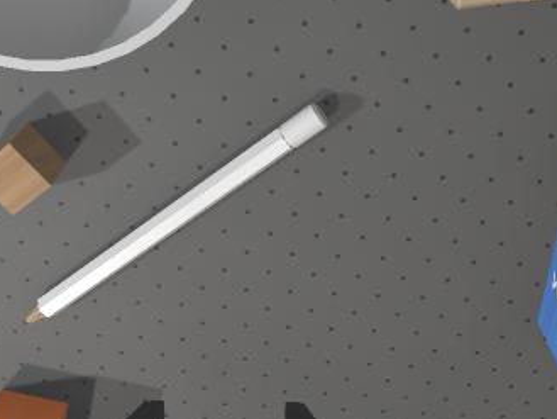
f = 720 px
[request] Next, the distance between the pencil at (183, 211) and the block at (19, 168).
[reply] around 56 mm
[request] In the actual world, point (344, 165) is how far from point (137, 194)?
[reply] around 75 mm
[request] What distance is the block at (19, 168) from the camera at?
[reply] around 235 mm
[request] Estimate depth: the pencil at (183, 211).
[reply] around 252 mm
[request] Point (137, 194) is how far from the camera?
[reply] around 259 mm
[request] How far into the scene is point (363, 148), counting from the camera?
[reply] around 249 mm
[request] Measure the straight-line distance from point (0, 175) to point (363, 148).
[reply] around 122 mm
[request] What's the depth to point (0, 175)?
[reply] around 236 mm
